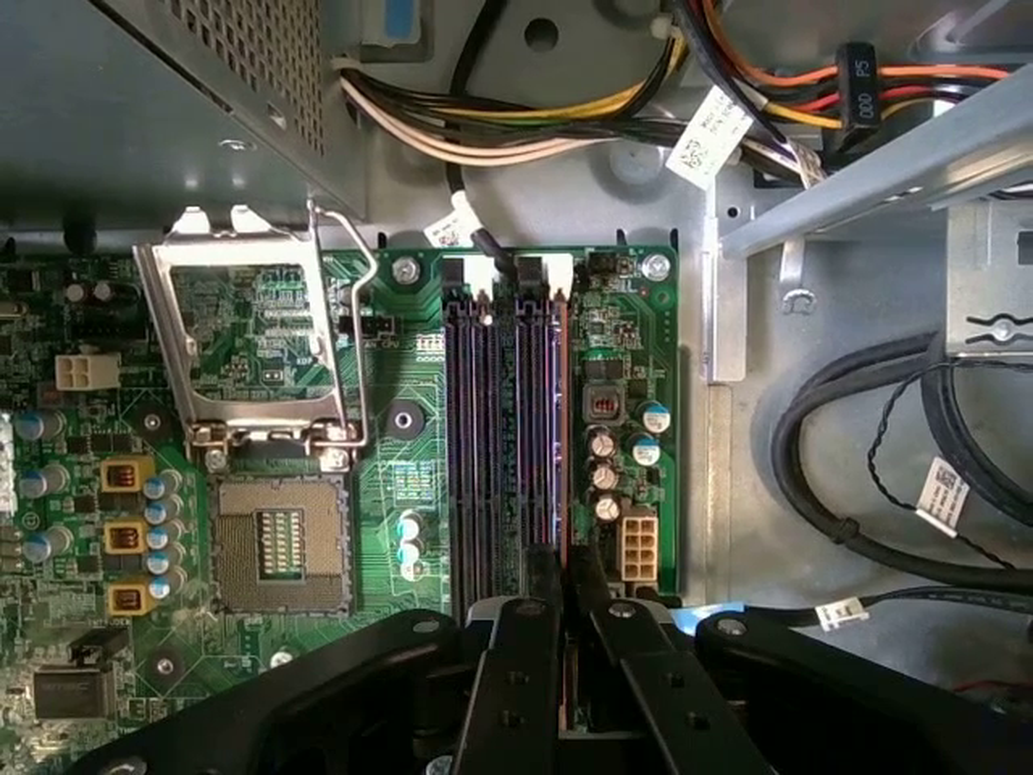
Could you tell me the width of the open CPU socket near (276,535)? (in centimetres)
Approximately 3.9 centimetres.
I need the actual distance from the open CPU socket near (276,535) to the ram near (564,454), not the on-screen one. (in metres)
Close to 0.089 metres.
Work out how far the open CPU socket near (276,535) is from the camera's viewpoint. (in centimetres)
The camera is 18.8 centimetres from the open CPU socket near (276,535).
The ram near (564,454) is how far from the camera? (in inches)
6.7 inches or so.
